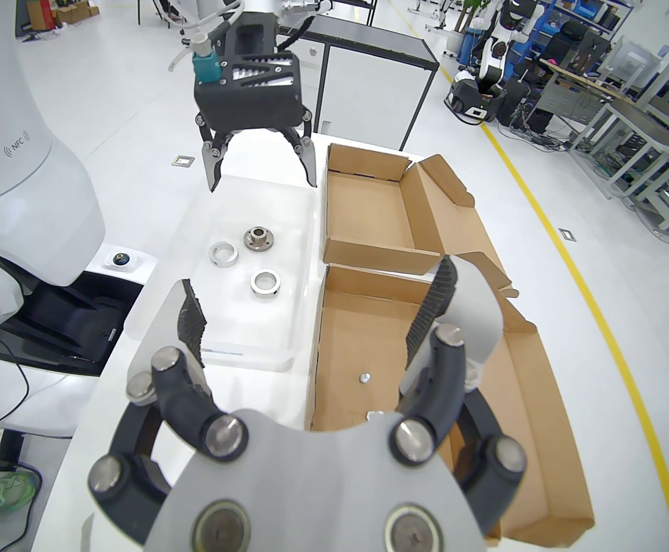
Query: What's the camera's distance to the spot at pixel [358, 334] (mm)?
Result: 406 millimeters
Query: What's the depth of the spot at pixel [278, 389] in this frame (mm)?
Result: 345 millimeters
Query: I need to know which is nearer the camera, the spot at pixel [449, 108] or the spot at pixel [540, 279].
Result: The spot at pixel [540, 279]
Query: What's the z-distance of the spot at pixel [112, 39] from the camera (mm)?
Result: 2846 millimeters
Query: What distance separates the spot at pixel [504, 423] from the spot at pixel [557, 470] (mm)?
Result: 105 millimeters
Query: Where along the depth axis is the spot at pixel [504, 423], counting from the camera (mm)?
Result: 389 millimeters
Query: Estimate the real-world distance between the spot at pixel [449, 108] and the spot at pixel [358, 334]. Answer in mm.
Result: 3734 millimeters
